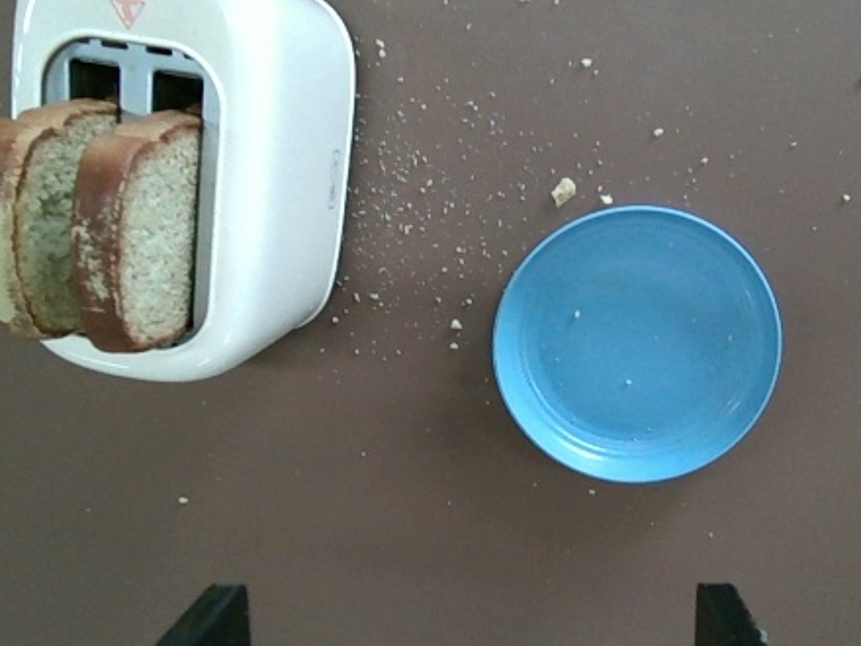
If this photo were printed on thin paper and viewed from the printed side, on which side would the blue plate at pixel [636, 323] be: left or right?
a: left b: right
b

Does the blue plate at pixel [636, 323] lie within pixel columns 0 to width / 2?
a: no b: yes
a

